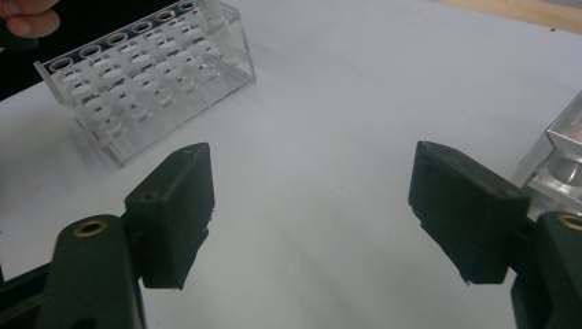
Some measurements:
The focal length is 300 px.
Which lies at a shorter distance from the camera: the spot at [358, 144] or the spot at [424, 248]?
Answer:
The spot at [424, 248].
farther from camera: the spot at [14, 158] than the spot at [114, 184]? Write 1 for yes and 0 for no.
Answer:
1
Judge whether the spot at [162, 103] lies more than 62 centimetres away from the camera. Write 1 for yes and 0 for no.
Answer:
0
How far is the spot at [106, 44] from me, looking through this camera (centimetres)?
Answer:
25.1 centimetres.
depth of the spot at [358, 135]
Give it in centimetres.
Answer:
24.3 centimetres.
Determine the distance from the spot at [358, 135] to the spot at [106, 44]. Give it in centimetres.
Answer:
22.6 centimetres.
